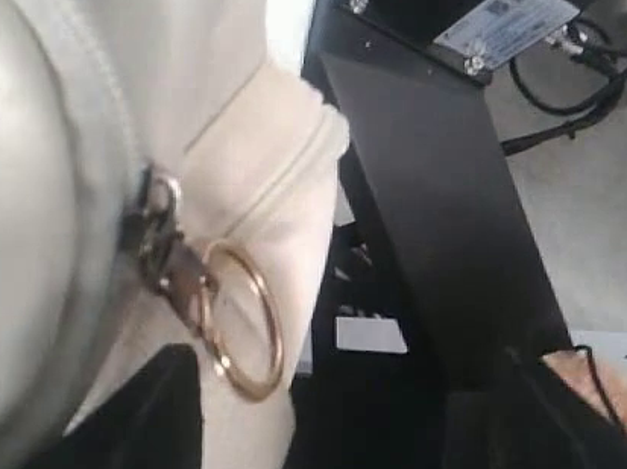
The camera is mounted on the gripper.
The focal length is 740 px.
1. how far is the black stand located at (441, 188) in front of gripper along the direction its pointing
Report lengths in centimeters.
I'd say 26.2 centimeters.
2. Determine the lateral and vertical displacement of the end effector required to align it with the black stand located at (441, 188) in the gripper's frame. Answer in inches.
Shift 2.0 inches right and 2.3 inches down.
